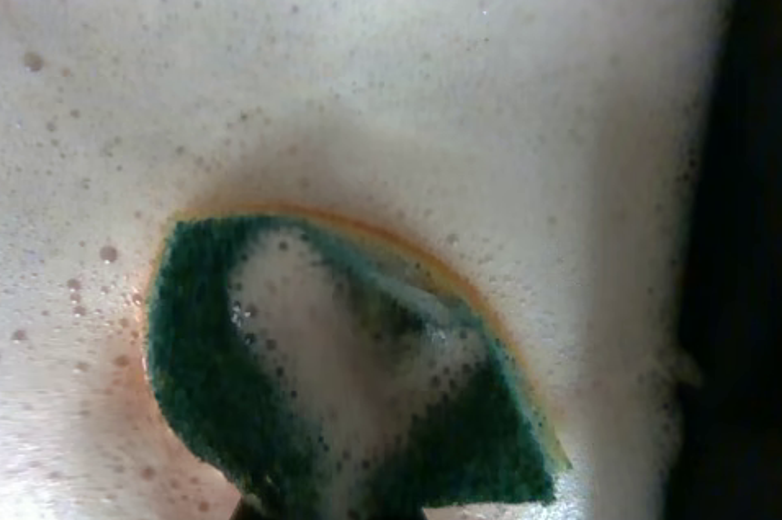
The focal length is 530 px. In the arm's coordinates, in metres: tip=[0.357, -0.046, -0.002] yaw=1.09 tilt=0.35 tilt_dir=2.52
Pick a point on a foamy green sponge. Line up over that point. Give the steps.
Foamy green sponge: at (218, 365)
Going straight down, the gripper lands at: (327, 455)
Error right in the image ≈ -0.017 m
Error up in the image ≈ 0.020 m
Image right, in the arm's axes = (cos(yaw), sin(yaw)) = (cos(1.09), sin(1.09)) = (0.462, 0.887)
Image up, in the arm's axes = (-sin(yaw), cos(yaw)) = (-0.887, 0.462)
Move = error right × image right + error up × image up = -0.017 × (0.462, 0.887) + 0.020 × (-0.887, 0.462) = (-0.026, -0.006) m
Target = tip + move = (0.357, -0.046) + (-0.026, -0.006) = (0.331, -0.052) m
Distance to move = √((-0.026)² + (-0.006)²) = 0.027 m
Lined up before moving (within 0.02 m)? 0.027 ≥ 0.02, so no
